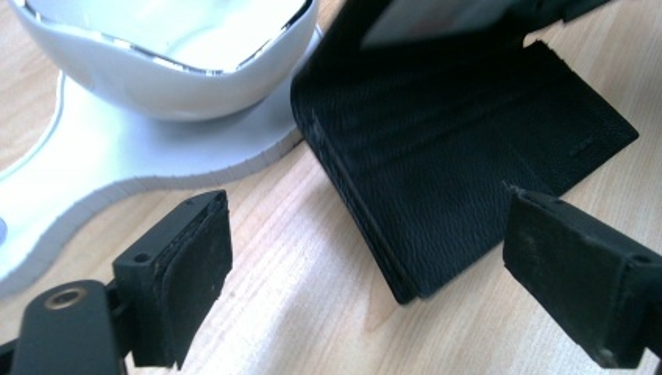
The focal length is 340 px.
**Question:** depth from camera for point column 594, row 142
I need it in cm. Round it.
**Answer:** Looks like 18cm.

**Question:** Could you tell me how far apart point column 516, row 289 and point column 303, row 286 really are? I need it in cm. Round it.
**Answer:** Close to 11cm.

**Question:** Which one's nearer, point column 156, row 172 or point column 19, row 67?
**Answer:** Point column 156, row 172 is closer to the camera.

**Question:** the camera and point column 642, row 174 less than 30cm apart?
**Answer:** Yes

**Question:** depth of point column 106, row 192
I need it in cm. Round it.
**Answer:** I'd say 18cm.

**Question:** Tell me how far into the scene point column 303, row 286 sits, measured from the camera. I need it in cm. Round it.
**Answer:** It's roughly 17cm from the lens.

